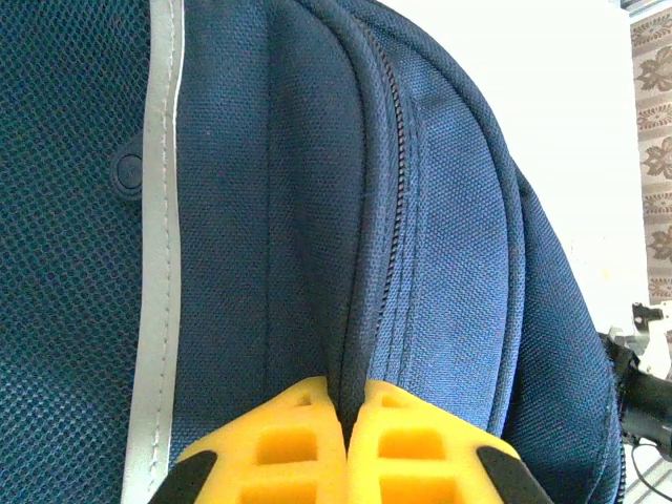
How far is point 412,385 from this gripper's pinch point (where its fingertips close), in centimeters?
1.6

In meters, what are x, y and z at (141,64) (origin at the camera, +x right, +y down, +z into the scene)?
(-0.054, -0.051, 0.109)

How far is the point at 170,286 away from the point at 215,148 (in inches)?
1.50

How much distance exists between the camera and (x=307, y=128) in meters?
0.094

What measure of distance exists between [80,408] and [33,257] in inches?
1.62

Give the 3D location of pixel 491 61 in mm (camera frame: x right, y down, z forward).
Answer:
(168, -211, 448)

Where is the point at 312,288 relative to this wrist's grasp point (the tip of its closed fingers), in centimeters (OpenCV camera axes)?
(-0.8, -2.6, 0.3)

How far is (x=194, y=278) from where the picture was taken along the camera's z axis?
0.109 meters

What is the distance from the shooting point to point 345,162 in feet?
0.284

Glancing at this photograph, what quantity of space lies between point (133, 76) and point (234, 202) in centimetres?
4.5

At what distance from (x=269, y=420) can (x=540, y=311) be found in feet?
0.264

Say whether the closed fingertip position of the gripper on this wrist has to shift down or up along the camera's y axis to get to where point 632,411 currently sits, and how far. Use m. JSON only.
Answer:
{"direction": "down", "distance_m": 0.107}

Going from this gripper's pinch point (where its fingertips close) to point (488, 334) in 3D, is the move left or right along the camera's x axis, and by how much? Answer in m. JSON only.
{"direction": "right", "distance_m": 0.037}

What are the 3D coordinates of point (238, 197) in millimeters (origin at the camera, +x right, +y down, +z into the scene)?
(-27, -14, 108)

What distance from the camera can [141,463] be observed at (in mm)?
98

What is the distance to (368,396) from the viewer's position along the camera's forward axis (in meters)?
0.082

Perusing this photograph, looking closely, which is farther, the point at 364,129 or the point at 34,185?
the point at 34,185

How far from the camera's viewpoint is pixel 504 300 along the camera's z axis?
10.7 cm

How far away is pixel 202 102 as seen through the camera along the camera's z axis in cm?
10.6

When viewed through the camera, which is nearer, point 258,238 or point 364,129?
point 364,129

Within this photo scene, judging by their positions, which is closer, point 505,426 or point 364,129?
point 364,129

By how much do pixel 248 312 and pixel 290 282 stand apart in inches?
0.55

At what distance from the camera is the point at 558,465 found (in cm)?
10.7

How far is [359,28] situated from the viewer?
9.4 centimetres
